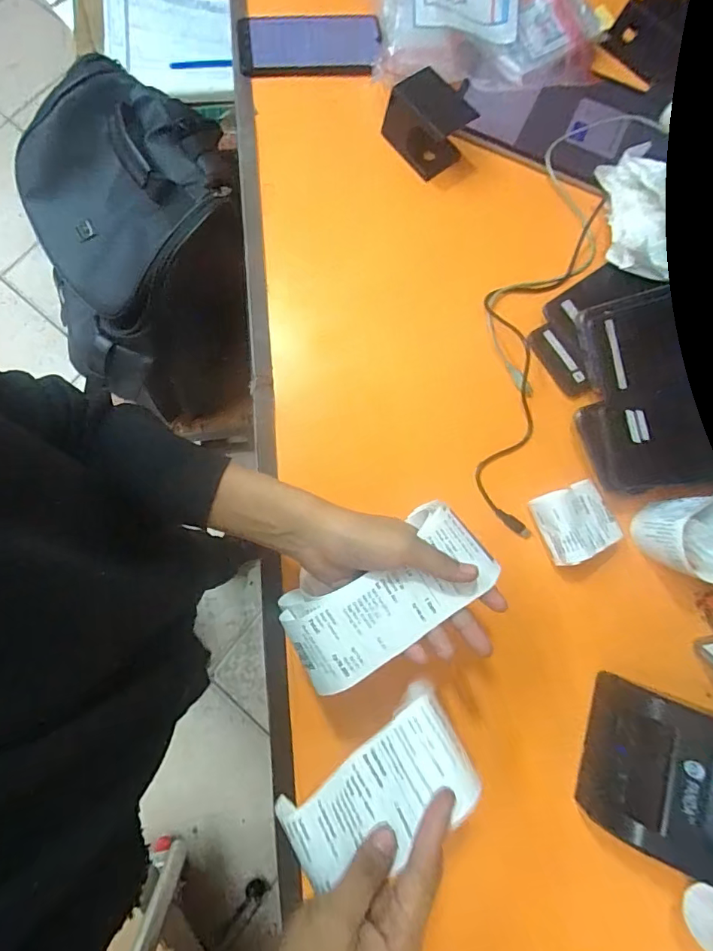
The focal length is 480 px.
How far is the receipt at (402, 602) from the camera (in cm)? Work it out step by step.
Edge pixels: (297, 656), (476, 539)
True size ≈ 14.1 cm
Size in the image = √((476 - 297)² + (656 - 539)²) = 214 px
Distance from the camera = focal length · true size / size in the image = 480 · 14.1 / 214 = 31.6 cm
